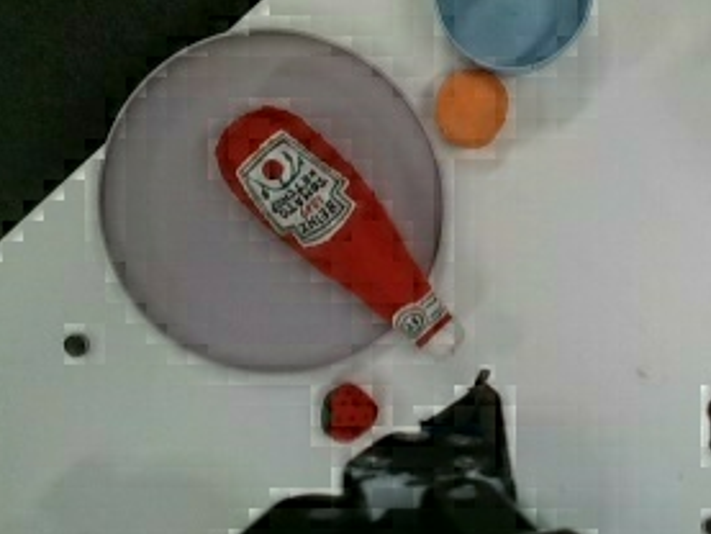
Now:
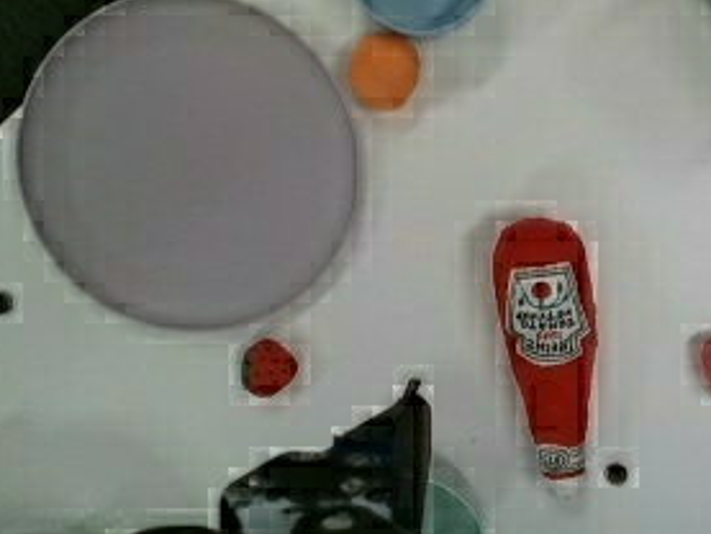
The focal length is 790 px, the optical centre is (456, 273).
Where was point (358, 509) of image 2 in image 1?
on the gripper
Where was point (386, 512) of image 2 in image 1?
on the gripper
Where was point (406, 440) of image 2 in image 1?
on the gripper
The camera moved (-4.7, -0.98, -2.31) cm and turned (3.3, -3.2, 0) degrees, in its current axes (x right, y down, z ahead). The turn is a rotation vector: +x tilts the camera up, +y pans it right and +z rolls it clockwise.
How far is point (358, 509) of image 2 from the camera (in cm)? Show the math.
Same point in image 1: it moves with the camera, so can't triangulate
Depth by eye ≈ 10.4 cm
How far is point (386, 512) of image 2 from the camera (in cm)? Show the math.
Same point in image 1: it moves with the camera, so can't triangulate
Depth by eye ≈ 10.9 cm
